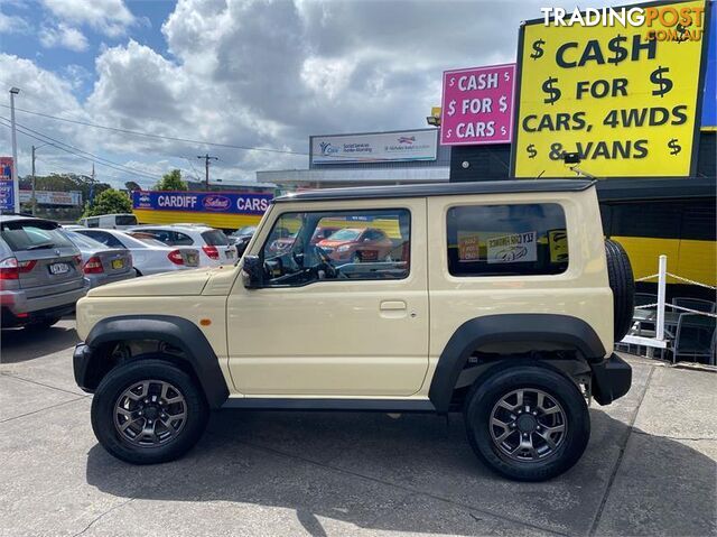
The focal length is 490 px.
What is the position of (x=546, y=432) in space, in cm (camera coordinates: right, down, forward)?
(124, 108, 321)

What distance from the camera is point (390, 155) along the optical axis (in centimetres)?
5072

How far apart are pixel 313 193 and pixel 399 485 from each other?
6.69 ft

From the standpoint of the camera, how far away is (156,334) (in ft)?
10.9

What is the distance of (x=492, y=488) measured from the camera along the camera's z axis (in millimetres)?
3133

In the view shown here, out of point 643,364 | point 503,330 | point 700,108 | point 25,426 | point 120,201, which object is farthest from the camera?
point 120,201

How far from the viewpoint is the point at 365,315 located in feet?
10.6

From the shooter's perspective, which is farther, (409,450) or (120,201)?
(120,201)

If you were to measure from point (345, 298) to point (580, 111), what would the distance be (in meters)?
6.41

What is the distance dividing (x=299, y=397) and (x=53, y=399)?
282cm

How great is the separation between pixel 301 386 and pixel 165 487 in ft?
3.50

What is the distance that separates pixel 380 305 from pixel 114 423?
2037mm

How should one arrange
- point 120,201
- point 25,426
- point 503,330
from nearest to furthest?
1. point 503,330
2. point 25,426
3. point 120,201

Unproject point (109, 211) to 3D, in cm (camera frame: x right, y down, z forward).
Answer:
(-2262, -518, 4425)

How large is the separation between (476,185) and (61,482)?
11.1ft

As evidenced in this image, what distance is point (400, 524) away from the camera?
9.08 feet

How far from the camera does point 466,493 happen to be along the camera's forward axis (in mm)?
3064

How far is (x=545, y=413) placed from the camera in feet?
10.5

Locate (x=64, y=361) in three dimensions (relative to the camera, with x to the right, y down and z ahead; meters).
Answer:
(-3.51, 1.11, 5.83)

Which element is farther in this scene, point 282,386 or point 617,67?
point 617,67

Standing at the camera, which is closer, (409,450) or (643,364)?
(409,450)

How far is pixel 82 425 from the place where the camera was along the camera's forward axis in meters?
4.07

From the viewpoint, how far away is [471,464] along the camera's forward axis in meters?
3.44
